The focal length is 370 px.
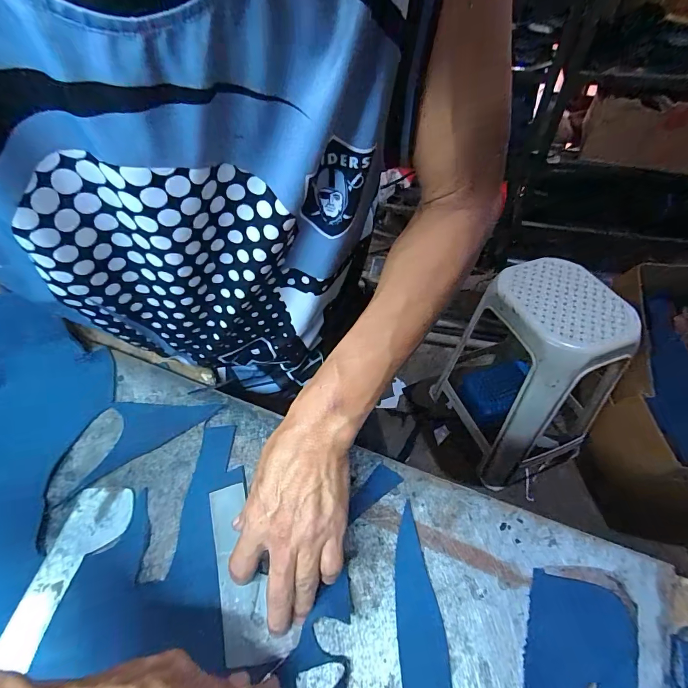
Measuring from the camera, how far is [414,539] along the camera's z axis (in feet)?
1.068

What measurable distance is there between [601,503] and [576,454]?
0.151m

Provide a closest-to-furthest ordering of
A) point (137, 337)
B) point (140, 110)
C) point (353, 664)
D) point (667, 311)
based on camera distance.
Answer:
point (140, 110), point (353, 664), point (137, 337), point (667, 311)

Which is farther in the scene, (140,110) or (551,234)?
(551,234)

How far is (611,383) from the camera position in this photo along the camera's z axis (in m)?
0.990

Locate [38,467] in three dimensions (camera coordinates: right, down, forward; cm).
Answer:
(-30.7, 12.4, 38.9)

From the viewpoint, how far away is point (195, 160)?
203mm

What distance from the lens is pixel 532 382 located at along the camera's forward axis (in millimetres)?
874

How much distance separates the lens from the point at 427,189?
11.72 inches

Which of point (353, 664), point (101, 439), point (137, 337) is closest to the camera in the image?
point (353, 664)

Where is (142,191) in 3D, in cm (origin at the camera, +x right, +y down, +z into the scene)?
(-10.7, -8.2, 20.3)

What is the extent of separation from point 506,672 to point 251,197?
38.6 centimetres

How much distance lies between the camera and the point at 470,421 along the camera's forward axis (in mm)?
1189

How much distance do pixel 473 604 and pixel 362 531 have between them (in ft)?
0.343

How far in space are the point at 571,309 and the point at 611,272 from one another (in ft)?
1.443

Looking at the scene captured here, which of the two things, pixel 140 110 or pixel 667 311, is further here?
pixel 667 311

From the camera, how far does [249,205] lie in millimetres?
251

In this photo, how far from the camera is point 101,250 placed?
9.51 inches

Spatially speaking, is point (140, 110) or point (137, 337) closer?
point (140, 110)

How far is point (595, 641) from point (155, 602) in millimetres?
345

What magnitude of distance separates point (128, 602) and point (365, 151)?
1.288 feet

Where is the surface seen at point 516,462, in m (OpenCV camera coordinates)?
(0.528, 0.359, 1.103)

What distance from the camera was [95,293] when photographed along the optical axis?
0.261 m
